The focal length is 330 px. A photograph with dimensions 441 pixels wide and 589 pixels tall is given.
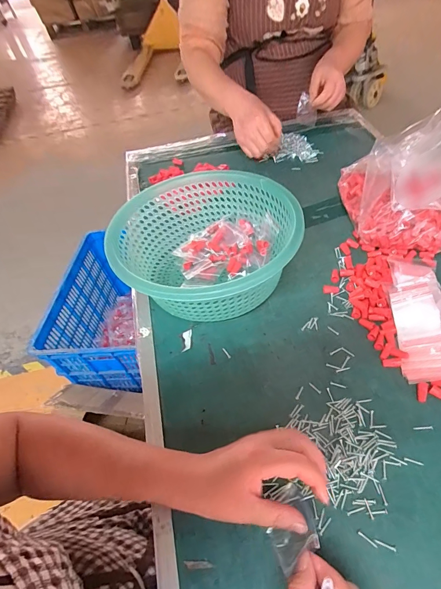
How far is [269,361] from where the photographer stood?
17.40 inches

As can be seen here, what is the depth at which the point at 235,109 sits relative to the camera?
771 mm

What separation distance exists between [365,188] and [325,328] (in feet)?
0.964

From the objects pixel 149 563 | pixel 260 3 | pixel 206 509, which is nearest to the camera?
pixel 206 509

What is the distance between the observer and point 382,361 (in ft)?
1.318

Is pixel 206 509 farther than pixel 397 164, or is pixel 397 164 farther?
pixel 397 164

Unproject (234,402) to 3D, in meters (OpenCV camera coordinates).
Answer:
(0.020, 0.140, 0.407)

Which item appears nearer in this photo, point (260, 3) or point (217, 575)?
point (217, 575)

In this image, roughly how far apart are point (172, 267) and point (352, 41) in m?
0.805

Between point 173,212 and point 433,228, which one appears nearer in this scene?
point 433,228

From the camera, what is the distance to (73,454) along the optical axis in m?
0.327

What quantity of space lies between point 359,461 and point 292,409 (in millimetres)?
95

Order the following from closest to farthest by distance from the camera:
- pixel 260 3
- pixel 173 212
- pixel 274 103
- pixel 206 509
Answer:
pixel 206 509 → pixel 173 212 → pixel 260 3 → pixel 274 103

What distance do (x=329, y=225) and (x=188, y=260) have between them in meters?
0.272

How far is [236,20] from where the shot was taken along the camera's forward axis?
904 mm

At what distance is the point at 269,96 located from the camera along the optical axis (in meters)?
1.052

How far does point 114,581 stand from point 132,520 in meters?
0.122

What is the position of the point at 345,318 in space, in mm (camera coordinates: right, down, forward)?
(184, 39, 466)

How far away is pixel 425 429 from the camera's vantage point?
1.096 ft

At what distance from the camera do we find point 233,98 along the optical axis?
772 millimetres

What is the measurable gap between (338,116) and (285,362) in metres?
0.800

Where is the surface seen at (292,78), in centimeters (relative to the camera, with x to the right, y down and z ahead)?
(21.0, -58.4, 99.8)

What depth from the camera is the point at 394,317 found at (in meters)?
0.431
